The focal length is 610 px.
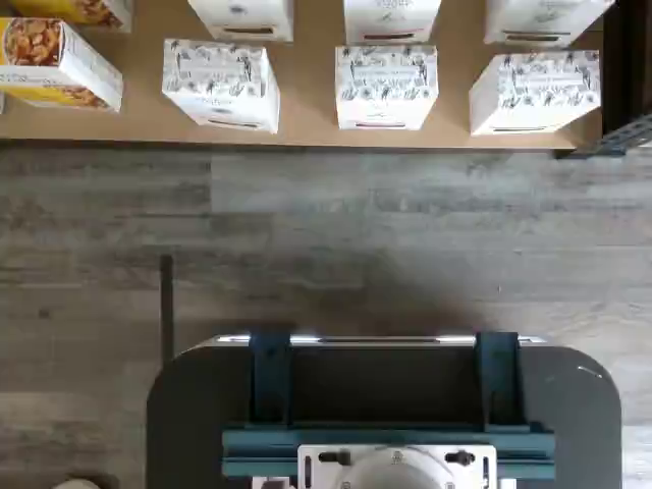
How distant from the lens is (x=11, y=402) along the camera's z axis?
1011mm

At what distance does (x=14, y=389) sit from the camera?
101.1cm

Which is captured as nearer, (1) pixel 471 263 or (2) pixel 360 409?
(2) pixel 360 409

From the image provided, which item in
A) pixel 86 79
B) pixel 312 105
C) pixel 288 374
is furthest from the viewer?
pixel 312 105

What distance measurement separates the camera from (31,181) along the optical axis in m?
1.015

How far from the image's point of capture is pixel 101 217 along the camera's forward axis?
3.317ft

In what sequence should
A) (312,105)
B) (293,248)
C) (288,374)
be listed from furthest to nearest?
(293,248)
(312,105)
(288,374)

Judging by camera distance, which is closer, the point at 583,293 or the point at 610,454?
the point at 610,454

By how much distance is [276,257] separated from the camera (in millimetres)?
1001

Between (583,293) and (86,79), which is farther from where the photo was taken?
(583,293)

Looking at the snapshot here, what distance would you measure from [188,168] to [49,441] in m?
0.499

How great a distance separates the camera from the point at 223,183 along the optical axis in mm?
1006

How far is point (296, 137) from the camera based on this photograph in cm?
93.5

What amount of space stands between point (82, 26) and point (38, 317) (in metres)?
0.463

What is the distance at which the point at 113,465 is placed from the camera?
1004 millimetres

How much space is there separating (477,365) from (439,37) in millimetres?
545

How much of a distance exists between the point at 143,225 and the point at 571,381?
2.278 feet

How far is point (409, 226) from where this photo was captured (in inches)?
39.19

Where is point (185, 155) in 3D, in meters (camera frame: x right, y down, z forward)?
(-0.244, -0.164, 1.009)

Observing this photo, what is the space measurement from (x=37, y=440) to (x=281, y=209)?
549 mm

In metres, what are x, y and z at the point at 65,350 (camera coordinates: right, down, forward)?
(-0.439, 0.155, 1.010)

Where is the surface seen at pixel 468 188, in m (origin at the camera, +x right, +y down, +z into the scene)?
(0.216, -0.108, 0.995)

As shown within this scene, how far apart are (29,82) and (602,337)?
0.911 meters
